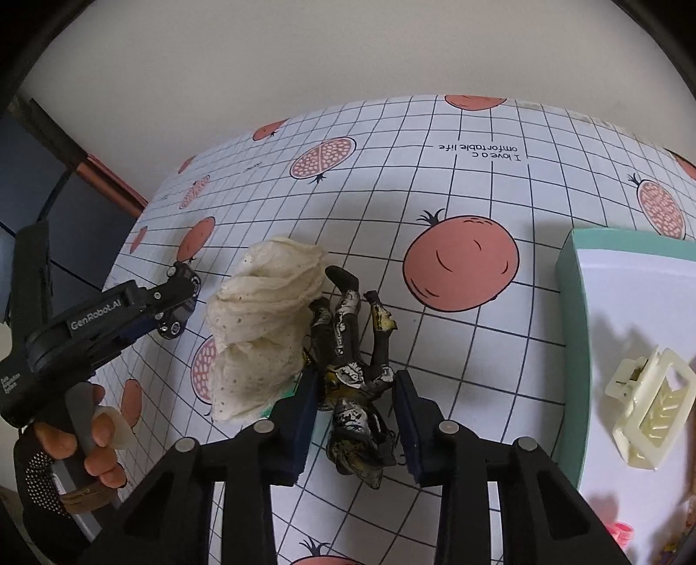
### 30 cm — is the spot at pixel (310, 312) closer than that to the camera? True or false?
True

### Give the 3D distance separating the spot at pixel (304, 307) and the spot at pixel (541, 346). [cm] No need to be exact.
The distance is about 12 cm.

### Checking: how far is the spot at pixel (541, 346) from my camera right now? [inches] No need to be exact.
I'd estimate 4 in.

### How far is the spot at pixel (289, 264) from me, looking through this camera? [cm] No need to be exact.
13 cm or so.

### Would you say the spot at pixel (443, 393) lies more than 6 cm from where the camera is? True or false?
True

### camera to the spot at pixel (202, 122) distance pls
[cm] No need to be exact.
Somewhere near 41 cm.

